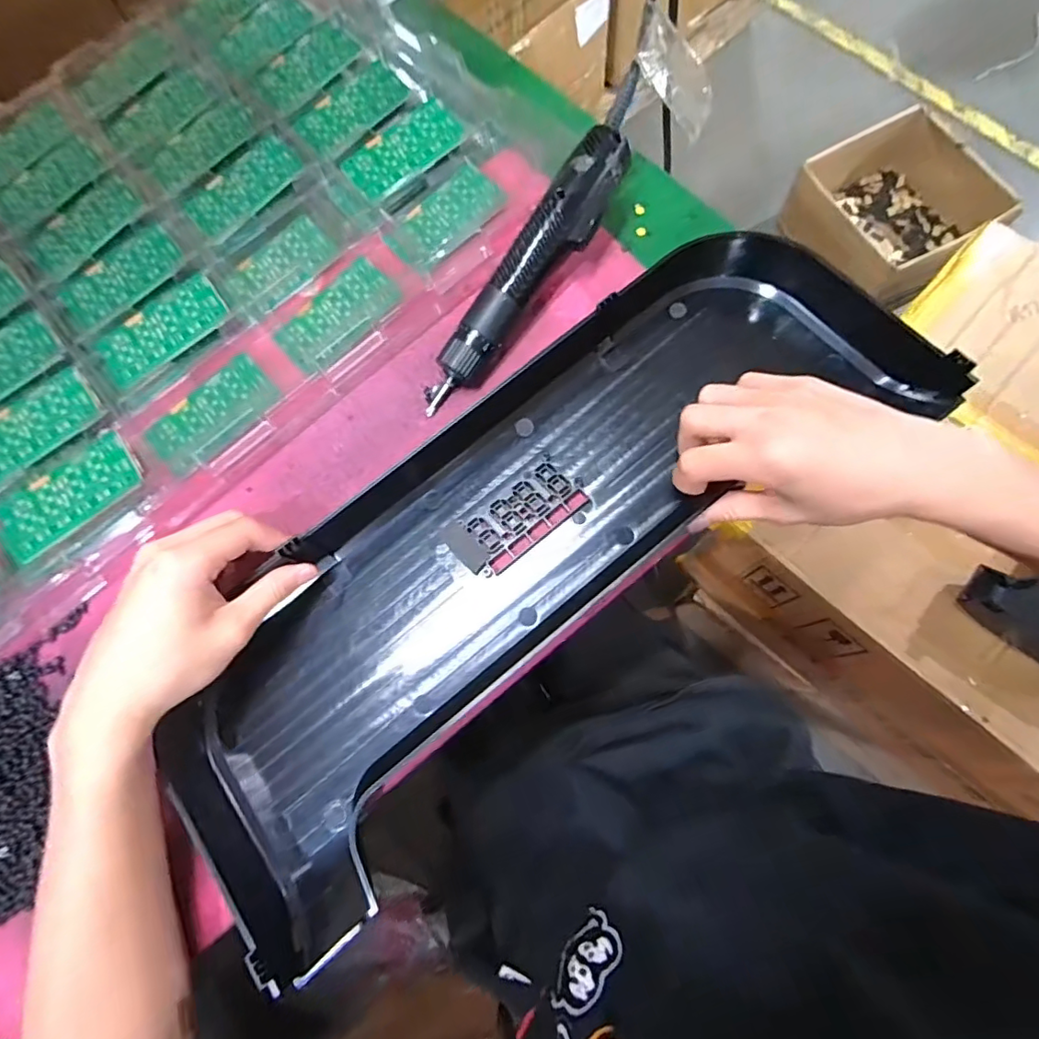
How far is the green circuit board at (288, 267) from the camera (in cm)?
42.7
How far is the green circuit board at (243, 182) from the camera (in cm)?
44.0
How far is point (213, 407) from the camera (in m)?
0.388
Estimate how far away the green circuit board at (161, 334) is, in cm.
40.6
